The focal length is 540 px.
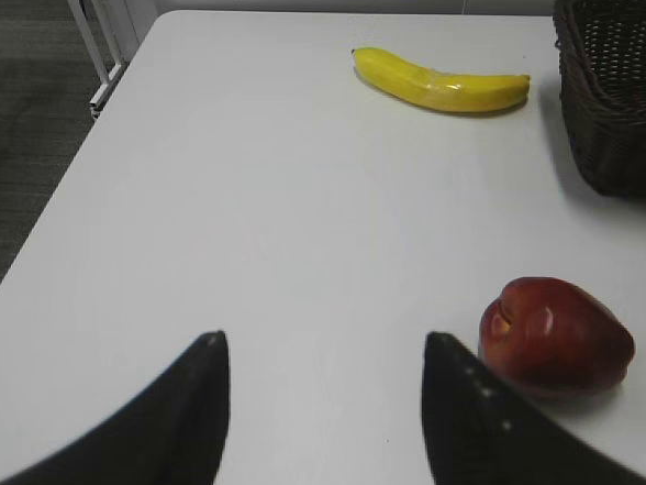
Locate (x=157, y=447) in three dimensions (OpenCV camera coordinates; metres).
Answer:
(-0.022, 0.028, 0.074)

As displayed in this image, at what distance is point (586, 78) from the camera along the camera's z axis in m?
0.43

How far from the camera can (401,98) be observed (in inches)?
22.00

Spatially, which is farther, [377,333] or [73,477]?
[377,333]

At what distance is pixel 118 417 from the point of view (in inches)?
3.23

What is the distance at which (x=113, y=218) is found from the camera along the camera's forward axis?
46.9cm

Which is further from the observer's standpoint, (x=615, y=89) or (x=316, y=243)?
(x=615, y=89)

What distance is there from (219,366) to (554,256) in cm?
37.7

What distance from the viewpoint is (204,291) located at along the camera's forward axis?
41.6 cm

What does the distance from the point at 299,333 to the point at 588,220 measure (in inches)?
10.04

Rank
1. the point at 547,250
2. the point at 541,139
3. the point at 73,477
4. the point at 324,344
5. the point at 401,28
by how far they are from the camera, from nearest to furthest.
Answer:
the point at 73,477 → the point at 324,344 → the point at 547,250 → the point at 541,139 → the point at 401,28

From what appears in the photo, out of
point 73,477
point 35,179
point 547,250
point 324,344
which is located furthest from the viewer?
point 35,179

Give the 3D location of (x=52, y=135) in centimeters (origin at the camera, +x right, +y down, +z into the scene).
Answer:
(-81.2, -32.0, 160.9)

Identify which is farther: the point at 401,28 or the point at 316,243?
the point at 401,28

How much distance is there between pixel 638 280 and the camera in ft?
1.34

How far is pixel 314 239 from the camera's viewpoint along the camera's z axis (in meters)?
0.45

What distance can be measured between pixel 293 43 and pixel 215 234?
0.978 feet

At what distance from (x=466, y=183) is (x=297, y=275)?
176 millimetres

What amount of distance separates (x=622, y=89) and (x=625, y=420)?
1.120ft

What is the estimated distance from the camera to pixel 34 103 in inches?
67.42

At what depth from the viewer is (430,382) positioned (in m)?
0.11

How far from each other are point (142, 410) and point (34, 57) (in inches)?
85.24

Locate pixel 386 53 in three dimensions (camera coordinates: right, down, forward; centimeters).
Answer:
(6.6, -19.8, 56.3)
